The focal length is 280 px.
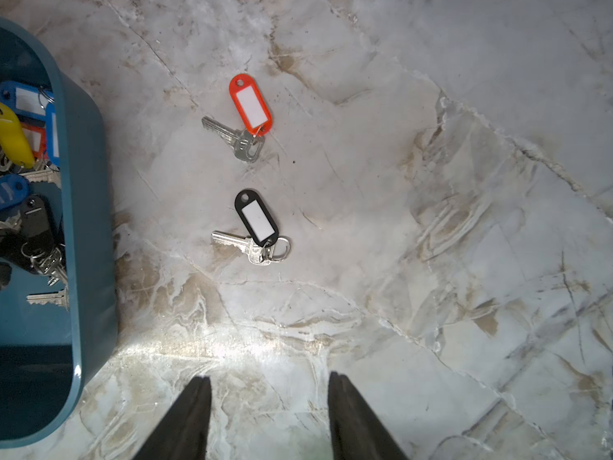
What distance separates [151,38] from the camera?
209 mm

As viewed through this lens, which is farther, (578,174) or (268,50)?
(578,174)

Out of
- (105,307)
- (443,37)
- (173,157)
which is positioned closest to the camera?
(105,307)

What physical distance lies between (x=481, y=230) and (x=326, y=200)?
0.13m

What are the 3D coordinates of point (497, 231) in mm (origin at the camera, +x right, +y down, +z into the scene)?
(156, 1, 253)

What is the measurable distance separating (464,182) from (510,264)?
0.08 meters

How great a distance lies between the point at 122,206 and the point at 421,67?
0.27 m

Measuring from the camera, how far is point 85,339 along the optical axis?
0.510ft

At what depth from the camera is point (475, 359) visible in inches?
10.05

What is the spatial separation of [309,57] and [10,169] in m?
0.26

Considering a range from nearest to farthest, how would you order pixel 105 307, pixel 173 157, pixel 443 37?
pixel 105 307
pixel 173 157
pixel 443 37

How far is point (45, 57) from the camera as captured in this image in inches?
5.57

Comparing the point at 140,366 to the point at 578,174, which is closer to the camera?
the point at 140,366

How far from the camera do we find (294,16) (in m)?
0.22

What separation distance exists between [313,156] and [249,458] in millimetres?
248

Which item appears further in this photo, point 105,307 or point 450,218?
point 450,218

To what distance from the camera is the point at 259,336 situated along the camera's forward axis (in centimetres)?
23.0

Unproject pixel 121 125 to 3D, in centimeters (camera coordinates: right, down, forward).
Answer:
(-15.2, -8.0, 20.9)

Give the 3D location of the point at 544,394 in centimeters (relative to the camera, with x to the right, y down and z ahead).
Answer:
(20.1, 13.2, 26.4)

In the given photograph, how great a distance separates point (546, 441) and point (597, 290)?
0.423 feet

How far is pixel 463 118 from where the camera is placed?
0.803 ft

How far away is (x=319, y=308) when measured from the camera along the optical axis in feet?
0.78

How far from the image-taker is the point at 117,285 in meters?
0.21
